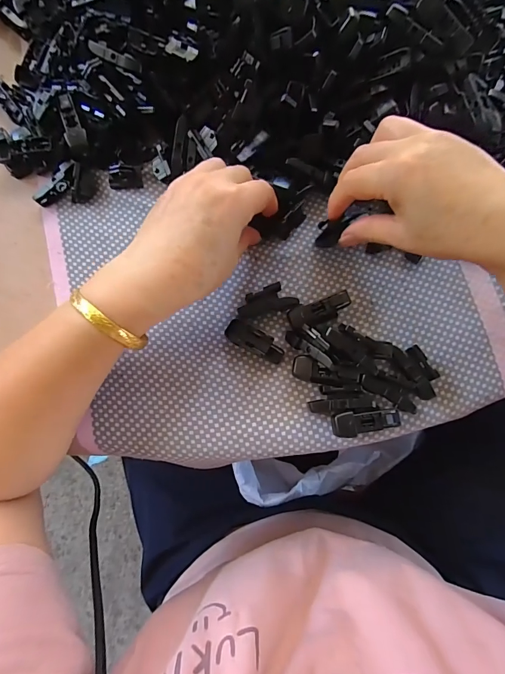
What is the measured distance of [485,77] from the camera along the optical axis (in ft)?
0.873

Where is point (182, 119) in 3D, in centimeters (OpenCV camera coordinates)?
(-5.5, -16.9, 27.7)

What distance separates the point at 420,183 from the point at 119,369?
0.240 meters

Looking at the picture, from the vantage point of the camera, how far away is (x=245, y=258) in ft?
0.944

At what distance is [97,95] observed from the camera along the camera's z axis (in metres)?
0.281

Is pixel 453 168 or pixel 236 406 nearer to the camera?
pixel 453 168

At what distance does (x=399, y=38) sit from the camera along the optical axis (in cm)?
25.0

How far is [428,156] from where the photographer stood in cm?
20.2

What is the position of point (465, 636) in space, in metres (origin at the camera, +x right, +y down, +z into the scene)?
(0.128, 0.180, 0.214)

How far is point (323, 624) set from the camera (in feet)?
0.793

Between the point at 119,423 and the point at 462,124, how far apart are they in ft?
1.108

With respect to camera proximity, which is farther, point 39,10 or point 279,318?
point 39,10

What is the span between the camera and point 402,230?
0.745 ft

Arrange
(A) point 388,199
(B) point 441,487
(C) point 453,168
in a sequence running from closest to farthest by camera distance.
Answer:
(C) point 453,168 → (A) point 388,199 → (B) point 441,487

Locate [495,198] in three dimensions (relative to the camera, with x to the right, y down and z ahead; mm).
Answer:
(134, -76, 195)

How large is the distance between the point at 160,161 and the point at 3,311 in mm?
178

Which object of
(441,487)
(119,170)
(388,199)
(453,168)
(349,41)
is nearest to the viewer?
(453,168)

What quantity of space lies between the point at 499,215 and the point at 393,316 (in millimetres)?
100

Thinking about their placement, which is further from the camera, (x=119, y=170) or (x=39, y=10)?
(x=39, y=10)

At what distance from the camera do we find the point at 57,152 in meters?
0.290

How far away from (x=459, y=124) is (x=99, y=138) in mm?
275

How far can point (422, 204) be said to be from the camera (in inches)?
8.14

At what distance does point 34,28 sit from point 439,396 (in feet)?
1.543
